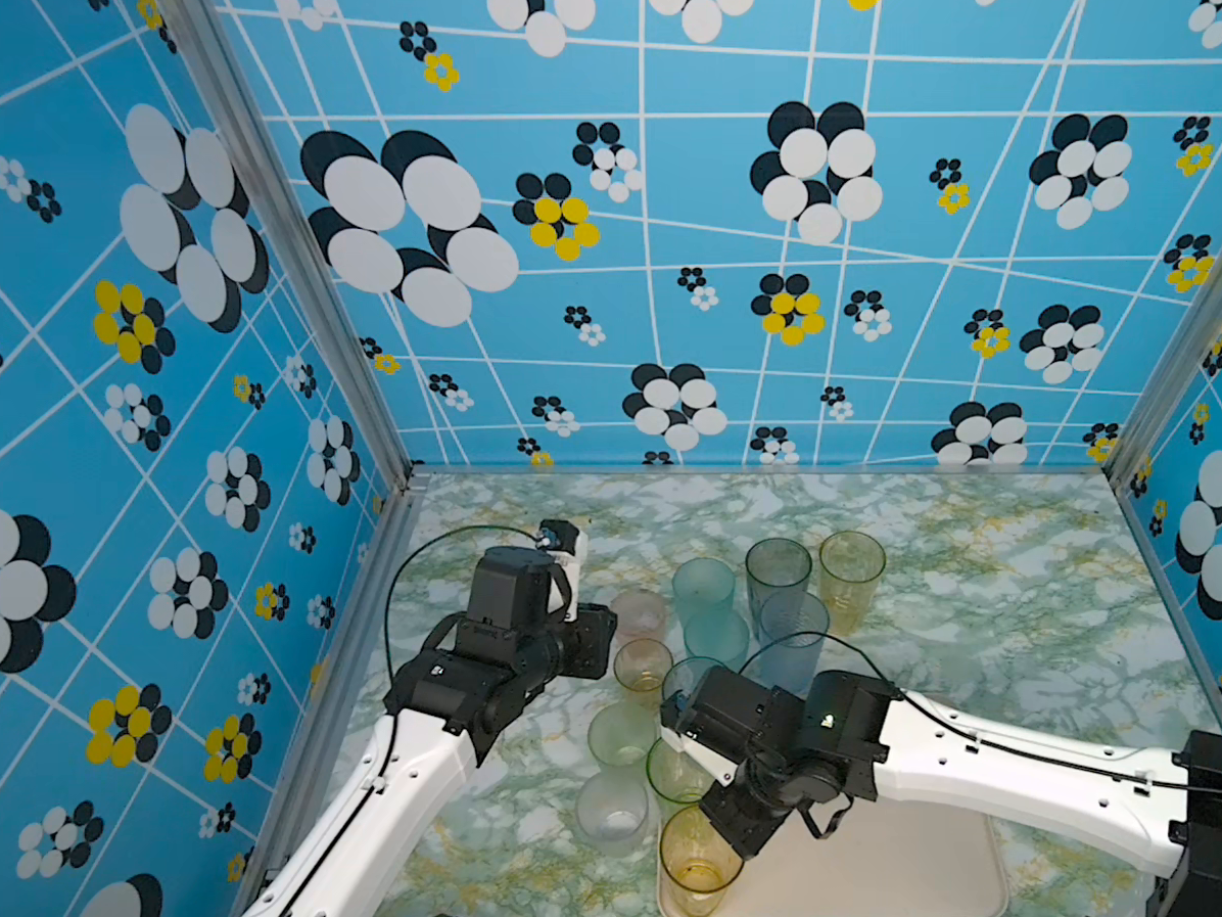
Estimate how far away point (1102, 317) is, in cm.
105.5
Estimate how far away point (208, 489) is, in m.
0.815
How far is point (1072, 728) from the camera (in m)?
0.942
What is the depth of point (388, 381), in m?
1.137
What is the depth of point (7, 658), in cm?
58.8
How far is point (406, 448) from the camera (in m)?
1.247
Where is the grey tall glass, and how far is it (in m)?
(774, 565), 0.980 m
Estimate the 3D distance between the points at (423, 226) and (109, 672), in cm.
61.3
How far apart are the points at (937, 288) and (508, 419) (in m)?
0.673
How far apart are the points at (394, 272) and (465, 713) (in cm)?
71.6
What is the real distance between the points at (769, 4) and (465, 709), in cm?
75.4
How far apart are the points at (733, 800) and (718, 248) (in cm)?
68.6
